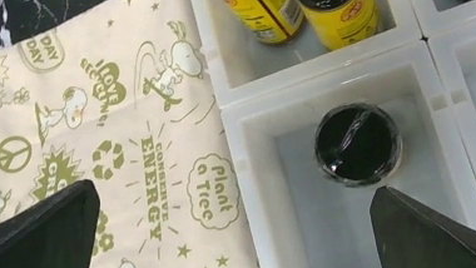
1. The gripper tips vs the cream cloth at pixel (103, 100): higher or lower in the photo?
Lower
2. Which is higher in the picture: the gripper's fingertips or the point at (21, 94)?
The point at (21, 94)
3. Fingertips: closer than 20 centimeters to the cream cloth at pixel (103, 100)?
Nope
